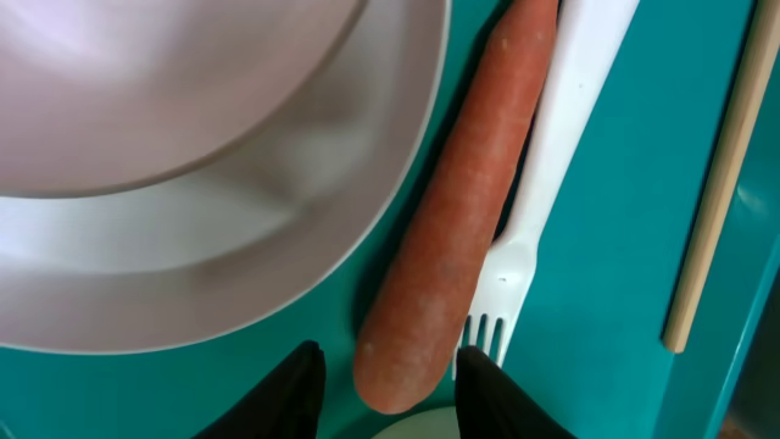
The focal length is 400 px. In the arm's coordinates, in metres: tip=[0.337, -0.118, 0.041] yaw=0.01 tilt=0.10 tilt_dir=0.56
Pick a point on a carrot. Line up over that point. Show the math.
Carrot: pixel (410, 331)
Where the gripper would land: (380, 297)
Gap right in the picture ~ 0.009 m
Gap up in the picture ~ -0.007 m
Picture right, in the arm's axes = (cos(yaw), sin(yaw)) = (cos(0.01), sin(0.01)) = (1.000, 0.010)
Picture up, in the arm's axes = (-sin(yaw), cos(yaw)) = (-0.010, 1.000)
Move = gap right * picture right + gap up * picture up = 0.009 * (1.000, 0.010) + (-0.007) * (-0.010, 1.000) = (0.009, -0.007) m
Target = tip + move = (0.337, -0.118) + (0.009, -0.007) = (0.346, -0.125) m
Distance to move = sqrt(0.009**2 + (-0.007)**2) = 0.011 m
Lined up to begin with (within 0.02 m)? 0.011 < 0.02, so yes
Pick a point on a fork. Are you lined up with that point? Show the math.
Fork: pixel (594, 20)
Where the gripper would land: (380, 297)
Gap right in the picture ~ 0.053 m
Gap up in the picture ~ 0.076 m
Picture right, in the arm's axes = (cos(yaw), sin(yaw)) = (cos(0.01), sin(0.01)) = (1.000, 0.010)
Picture up, in the arm's axes = (-sin(yaw), cos(yaw)) = (-0.010, 1.000)
Move = gap right * picture right + gap up * picture up = 0.053 * (1.000, 0.010) + 0.076 * (-0.010, 1.000) = (0.052, 0.077) m
Target = tip + move = (0.337, -0.118) + (0.052, 0.077) = (0.389, -0.041) m
Distance to move = sqrt(0.052**2 + 0.077**2) = 0.093 m
Lined up (within 0.02 m)? 0.093 >= 0.02, so no
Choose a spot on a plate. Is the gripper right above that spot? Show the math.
Plate: pixel (144, 268)
Where the gripper would land: (380, 297)
Gap right in the picture ~ -0.073 m
Gap up in the picture ~ 0.005 m
Picture right, in the arm's axes = (cos(yaw), sin(yaw)) = (cos(0.01), sin(0.01)) = (1.000, 0.010)
Picture up, in the arm's axes = (-sin(yaw), cos(yaw)) = (-0.010, 1.000)
Move = gap right * picture right + gap up * picture up = -0.073 * (1.000, 0.010) + 0.005 * (-0.010, 1.000) = (-0.073, 0.004) m
Target = tip + move = (0.337, -0.118) + (-0.073, 0.004) = (0.264, -0.114) m
Distance to move = sqrt((-0.073)**2 + 0.004**2) = 0.073 m
Lined up (within 0.02 m)? 0.073 >= 0.02, so no
